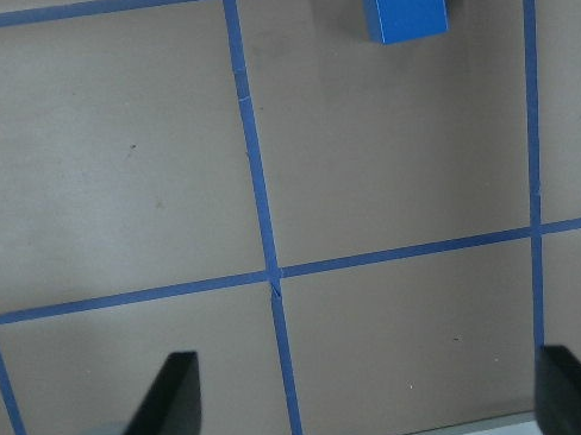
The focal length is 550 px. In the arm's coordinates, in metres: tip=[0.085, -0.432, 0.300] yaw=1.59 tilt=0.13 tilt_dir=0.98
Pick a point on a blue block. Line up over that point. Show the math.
Blue block: pixel (404, 0)
Going straight down, the gripper lands at: (301, 168)
Gap right in the image ~ 0.074 m
Gap up in the image ~ 0.130 m
Image right, in the arm's axes = (cos(yaw), sin(yaw)) = (cos(1.59), sin(1.59)) = (-0.019, 1.000)
Image up, in the arm's axes = (-sin(yaw), cos(yaw)) = (-1.000, -0.019)
Move = gap right * image right + gap up * image up = 0.074 * (-0.019, 1.000) + 0.130 * (-1.000, -0.019) = (-0.131, 0.072) m
Goal = tip + move = (0.085, -0.432) + (-0.131, 0.072) = (-0.046, -0.360) m
Length of the move = sqrt((-0.131)**2 + 0.072**2) = 0.149 m
Already lined up (within 0.02 m)? 0.149 >= 0.02, so no
